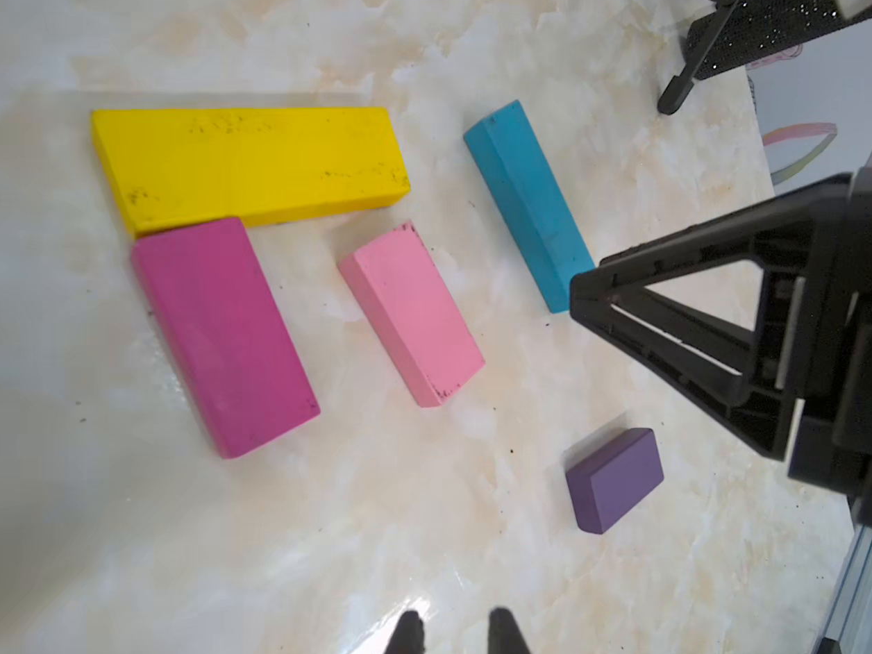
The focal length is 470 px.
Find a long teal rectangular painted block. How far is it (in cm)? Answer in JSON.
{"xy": [525, 198], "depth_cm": 20.9}
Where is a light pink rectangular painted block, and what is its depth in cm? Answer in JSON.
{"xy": [410, 313], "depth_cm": 16.7}
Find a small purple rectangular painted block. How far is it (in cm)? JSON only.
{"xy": [614, 478], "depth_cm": 22.9}
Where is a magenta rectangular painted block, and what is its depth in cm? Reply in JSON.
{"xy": [222, 334], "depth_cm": 13.0}
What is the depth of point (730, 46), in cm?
32.3
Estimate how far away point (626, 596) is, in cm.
25.0
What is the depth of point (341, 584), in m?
0.158
